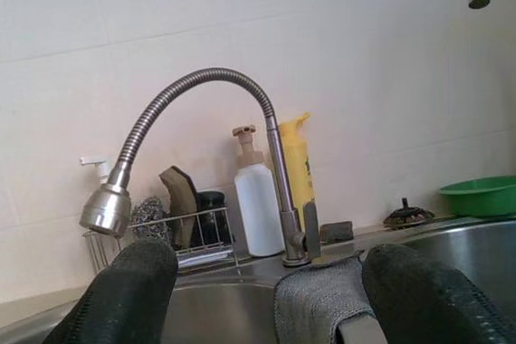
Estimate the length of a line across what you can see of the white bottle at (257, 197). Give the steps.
True size ≈ 19.4 cm
Edge pixels: (244, 127), (268, 255)
Size in the image = √((268 - 244)² + (255 - 127)²) = 130 px
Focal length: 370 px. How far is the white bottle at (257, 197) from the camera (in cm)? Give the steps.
Depth = focal length × true size / size in the image = 370 × 19.4 / 130 = 55.2 cm
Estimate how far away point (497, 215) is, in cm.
53.7
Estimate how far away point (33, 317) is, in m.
0.47
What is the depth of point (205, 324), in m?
0.50
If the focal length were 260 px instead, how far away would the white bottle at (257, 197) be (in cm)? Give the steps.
Depth = focal length × true size / size in the image = 260 × 19.4 / 130 = 38.8 cm
